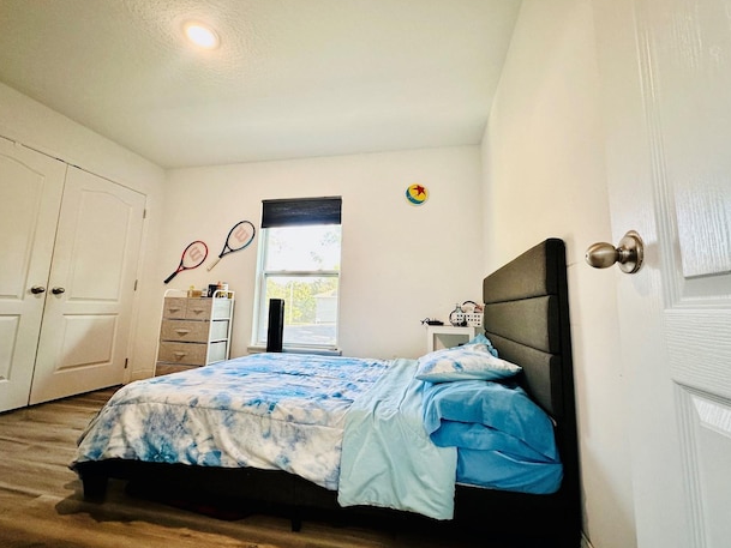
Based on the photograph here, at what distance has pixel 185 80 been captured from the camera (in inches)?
94.2

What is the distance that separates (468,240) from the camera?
3.10 metres

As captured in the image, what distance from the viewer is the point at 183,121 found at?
2924 millimetres

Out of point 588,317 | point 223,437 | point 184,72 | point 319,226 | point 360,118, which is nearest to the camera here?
point 588,317

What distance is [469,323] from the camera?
9.13ft

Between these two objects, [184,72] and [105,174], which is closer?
[184,72]

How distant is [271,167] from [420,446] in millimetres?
3402

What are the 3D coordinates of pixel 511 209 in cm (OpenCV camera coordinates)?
(95, -42, 194)

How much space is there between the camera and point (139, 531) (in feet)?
4.17

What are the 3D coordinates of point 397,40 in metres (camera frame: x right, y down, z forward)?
(0.21, -1.52, 1.96)

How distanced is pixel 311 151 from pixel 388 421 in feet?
9.90

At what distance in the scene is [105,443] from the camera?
4.59 feet

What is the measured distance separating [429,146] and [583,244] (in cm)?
256

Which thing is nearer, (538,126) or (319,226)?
(538,126)

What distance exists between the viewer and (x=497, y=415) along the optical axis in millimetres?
1085

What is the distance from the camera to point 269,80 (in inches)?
92.6

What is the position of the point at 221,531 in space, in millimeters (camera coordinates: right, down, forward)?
(-586, 1054, 1278)

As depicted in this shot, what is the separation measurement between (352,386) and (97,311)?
3.14 meters

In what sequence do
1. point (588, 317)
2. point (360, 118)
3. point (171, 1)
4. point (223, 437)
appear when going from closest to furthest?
point (588, 317)
point (223, 437)
point (171, 1)
point (360, 118)

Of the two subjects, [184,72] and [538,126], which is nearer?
[538,126]

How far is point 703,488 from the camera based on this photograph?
1.22 feet

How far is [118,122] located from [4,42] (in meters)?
0.87

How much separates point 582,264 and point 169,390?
71.8 inches
